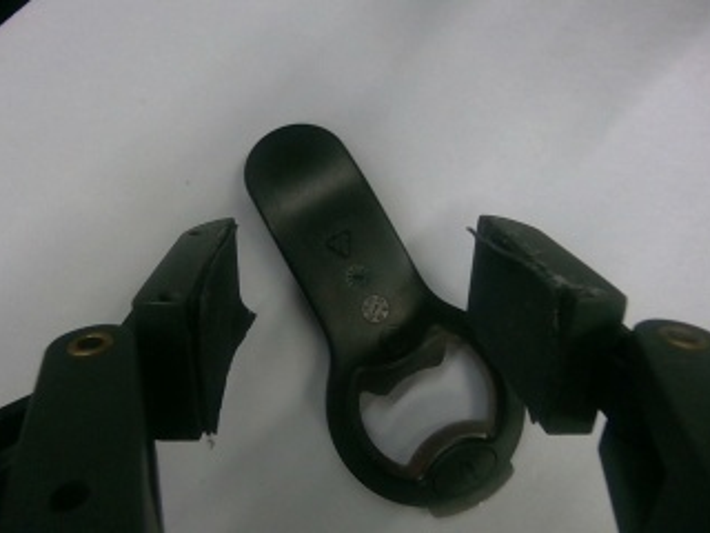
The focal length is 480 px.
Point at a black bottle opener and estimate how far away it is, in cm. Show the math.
Location: (391, 327)
Endpoints: (253, 149), (475, 500)
Span in the image = √((475 - 253)² + (500 - 149)²) = 415 px
Actual span ≈ 9.6 cm
Depth = focal length × actual span / span in the image = 480 × 9.6 / 415 = 11.1 cm
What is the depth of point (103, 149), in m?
0.125
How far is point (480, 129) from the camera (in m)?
0.127
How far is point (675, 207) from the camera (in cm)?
12.5
